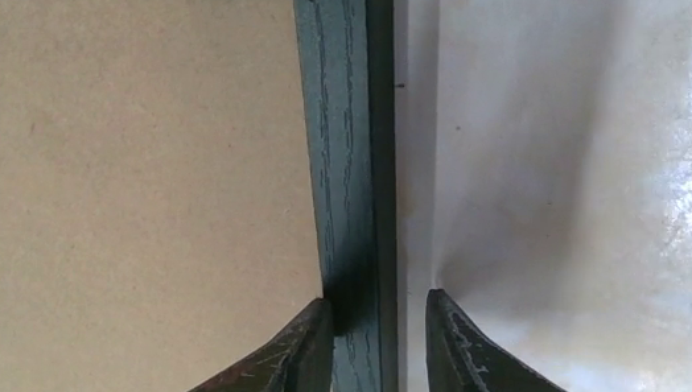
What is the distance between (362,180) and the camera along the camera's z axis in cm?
13.6

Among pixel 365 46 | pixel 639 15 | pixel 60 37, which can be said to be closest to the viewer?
pixel 639 15

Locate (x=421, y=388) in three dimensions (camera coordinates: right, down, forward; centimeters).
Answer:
(2.3, 5.8, 16.8)

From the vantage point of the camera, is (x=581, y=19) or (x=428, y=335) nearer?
(x=581, y=19)

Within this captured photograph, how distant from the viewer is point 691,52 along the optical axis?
9.9cm

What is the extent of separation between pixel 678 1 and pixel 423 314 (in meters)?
0.095

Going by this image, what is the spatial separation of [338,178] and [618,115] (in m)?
0.064

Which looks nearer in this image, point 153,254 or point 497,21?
point 497,21

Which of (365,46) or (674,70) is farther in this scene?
(365,46)

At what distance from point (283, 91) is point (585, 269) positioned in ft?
0.270

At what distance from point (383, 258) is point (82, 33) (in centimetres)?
9.4

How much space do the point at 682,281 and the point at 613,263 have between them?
15mm

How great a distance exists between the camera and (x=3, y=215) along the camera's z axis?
0.648 ft

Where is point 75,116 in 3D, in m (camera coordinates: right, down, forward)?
(-0.074, -0.022, 0.164)

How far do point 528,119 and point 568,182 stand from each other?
1.7cm

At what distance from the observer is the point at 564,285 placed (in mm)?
132

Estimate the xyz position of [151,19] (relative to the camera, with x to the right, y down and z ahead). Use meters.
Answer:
(-0.045, -0.042, 0.140)

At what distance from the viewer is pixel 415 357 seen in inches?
6.40

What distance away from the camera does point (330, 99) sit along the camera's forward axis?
0.424ft

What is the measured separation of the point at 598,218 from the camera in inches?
4.76

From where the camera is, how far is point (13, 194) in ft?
0.623

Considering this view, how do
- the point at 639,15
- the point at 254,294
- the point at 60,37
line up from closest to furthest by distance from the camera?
the point at 639,15, the point at 60,37, the point at 254,294

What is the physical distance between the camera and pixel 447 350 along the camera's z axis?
100 millimetres
